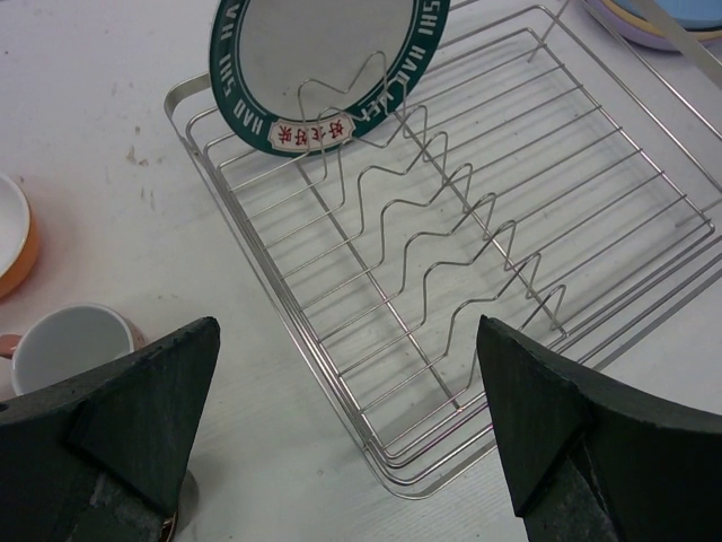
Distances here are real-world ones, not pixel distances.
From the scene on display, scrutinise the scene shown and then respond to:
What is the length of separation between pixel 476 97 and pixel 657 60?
0.755 feet

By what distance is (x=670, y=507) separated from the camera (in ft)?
0.203

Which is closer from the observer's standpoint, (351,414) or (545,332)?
(351,414)

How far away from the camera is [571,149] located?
0.445 metres

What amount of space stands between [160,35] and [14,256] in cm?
28.1

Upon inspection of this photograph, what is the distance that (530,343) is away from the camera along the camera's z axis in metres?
0.117

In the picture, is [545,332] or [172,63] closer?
[545,332]

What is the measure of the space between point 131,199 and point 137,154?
48mm

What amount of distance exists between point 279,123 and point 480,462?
313 mm

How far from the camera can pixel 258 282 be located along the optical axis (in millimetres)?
372

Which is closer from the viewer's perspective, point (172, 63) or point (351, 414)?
point (351, 414)

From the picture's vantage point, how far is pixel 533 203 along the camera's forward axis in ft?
1.376

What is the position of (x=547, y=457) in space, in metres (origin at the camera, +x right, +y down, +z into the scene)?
(0.039, 0.040, 0.095)

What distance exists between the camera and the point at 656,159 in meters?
0.450

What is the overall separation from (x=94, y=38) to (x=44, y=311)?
11.39 inches

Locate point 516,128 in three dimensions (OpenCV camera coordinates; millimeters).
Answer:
(152, -150, 448)

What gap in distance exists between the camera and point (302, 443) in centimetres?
33.2

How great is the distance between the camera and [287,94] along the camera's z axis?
34.6 centimetres

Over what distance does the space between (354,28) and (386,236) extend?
167mm

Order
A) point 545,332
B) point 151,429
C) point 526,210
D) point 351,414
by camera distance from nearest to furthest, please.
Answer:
point 151,429 < point 351,414 < point 545,332 < point 526,210

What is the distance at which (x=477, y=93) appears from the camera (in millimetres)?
459

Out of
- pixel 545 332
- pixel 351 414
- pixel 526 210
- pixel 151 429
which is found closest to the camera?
pixel 151 429

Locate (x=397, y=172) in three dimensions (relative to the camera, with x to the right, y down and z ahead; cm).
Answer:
(2.8, -9.7, 41.6)
